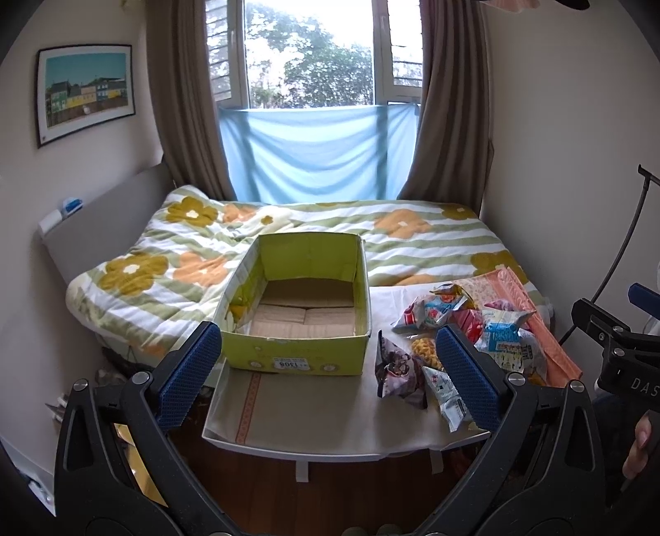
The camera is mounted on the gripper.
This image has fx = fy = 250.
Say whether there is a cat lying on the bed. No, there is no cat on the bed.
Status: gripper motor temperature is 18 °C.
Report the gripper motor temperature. 18 °C
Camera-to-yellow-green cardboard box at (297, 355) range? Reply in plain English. From the viewpoint of this photo, the yellow-green cardboard box at (297, 355) is 0.368 meters away.
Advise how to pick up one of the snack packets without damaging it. Pinch it gently, without crushing the contents.
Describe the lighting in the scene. Bright daylight comes through the window at the back, leaving the area outside looking overexposed.
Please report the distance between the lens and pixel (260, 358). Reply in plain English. Relative to the camera, pixel (260, 358) sits at a depth of 0.381 meters.
